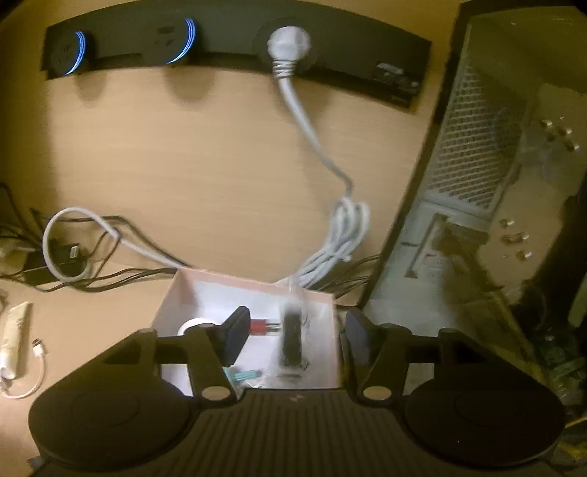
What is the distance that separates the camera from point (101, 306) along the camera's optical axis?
308 millimetres

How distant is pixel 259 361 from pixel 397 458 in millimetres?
295

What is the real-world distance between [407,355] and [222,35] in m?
0.294

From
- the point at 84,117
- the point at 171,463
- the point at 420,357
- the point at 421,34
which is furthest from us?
the point at 84,117

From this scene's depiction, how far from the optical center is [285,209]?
1.092 feet

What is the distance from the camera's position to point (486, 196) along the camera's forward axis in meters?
0.228

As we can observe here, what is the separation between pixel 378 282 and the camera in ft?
0.925

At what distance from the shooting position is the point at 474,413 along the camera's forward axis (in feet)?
0.135

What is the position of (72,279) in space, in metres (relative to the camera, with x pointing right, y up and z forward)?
(-0.331, -0.050, 0.300)

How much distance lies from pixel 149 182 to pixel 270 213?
16.4cm

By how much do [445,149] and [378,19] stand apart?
155 millimetres

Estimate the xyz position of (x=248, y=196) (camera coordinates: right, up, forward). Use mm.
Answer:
(-58, 60, 321)

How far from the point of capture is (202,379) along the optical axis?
61 mm

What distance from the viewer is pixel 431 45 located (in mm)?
206

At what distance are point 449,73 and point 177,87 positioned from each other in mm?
273

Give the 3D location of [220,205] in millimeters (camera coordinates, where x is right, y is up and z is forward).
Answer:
(-94, 51, 327)

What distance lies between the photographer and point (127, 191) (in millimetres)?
309

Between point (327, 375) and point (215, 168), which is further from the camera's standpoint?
point (215, 168)

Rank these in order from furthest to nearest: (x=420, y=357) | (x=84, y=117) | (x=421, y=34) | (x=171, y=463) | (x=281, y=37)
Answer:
(x=84, y=117) > (x=421, y=34) > (x=281, y=37) > (x=420, y=357) > (x=171, y=463)

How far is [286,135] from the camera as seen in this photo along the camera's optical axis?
282 mm

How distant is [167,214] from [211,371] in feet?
1.031

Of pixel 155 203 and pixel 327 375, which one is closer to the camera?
pixel 327 375

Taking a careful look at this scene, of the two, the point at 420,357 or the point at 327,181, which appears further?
the point at 327,181
